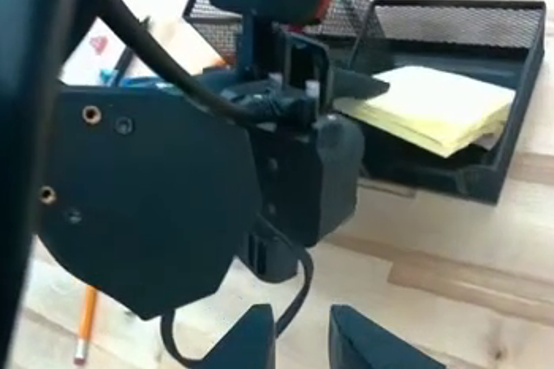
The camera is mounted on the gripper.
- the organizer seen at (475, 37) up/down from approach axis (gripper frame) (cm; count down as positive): -6.2
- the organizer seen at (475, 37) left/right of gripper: right
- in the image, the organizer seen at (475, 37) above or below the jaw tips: above
